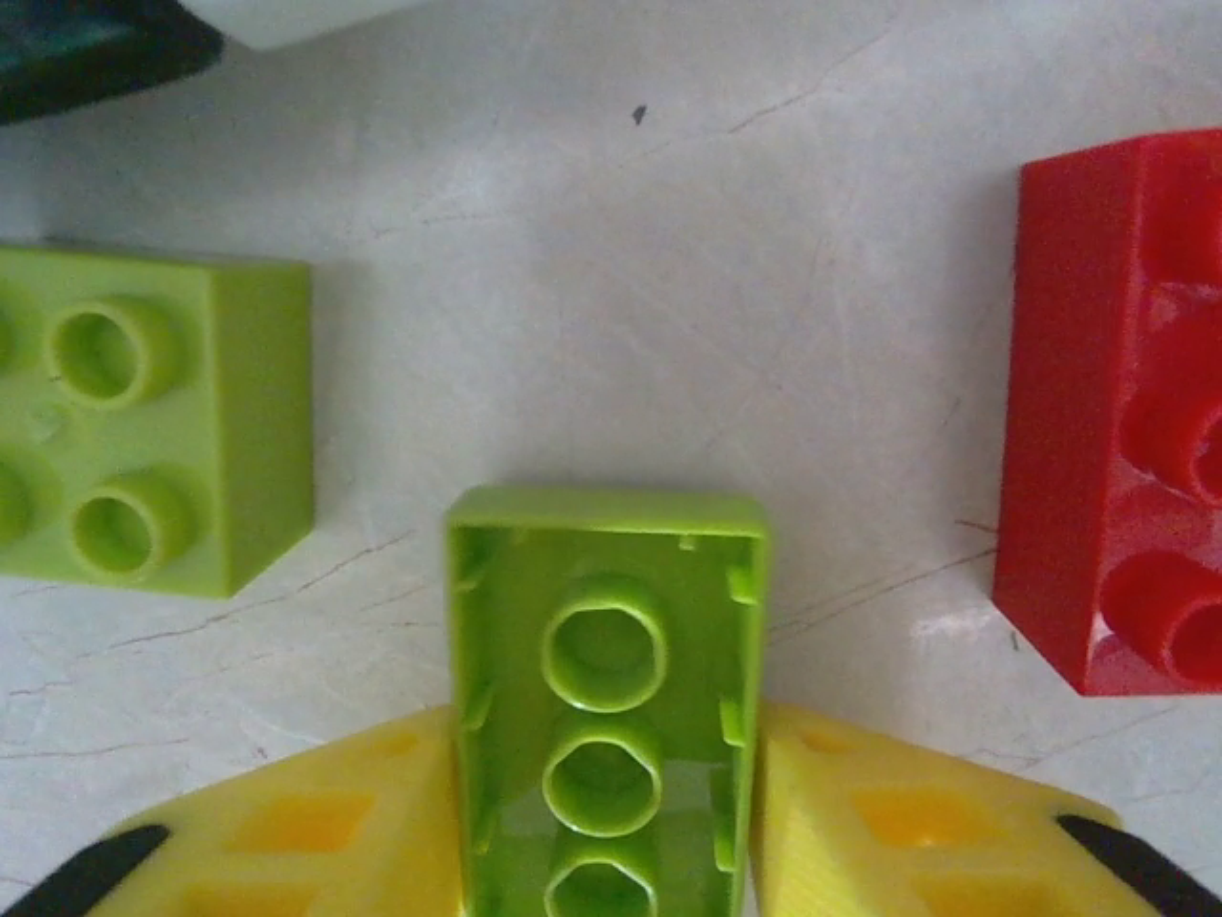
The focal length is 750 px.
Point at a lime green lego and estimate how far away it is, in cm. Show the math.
Position in the image: (608, 574)
Endpoints: (455, 701), (757, 701)
Size in the image = 757 - 455 = 302 px
True size: about 3.1 cm
Depth = focal length * true size / size in the image = 750 * 3.1 / 302 = 7.7 cm
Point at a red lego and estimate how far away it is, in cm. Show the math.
Position in the image: (1127, 516)
Endpoints: (1107, 146), (1107, 696)
Size in the image = 696 - 146 = 550 px
True size: about 4.8 cm
Depth = focal length * true size / size in the image = 750 * 4.8 / 550 = 6.5 cm
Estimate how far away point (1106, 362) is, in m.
0.062
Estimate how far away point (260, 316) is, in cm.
7.2
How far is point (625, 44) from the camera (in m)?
0.073
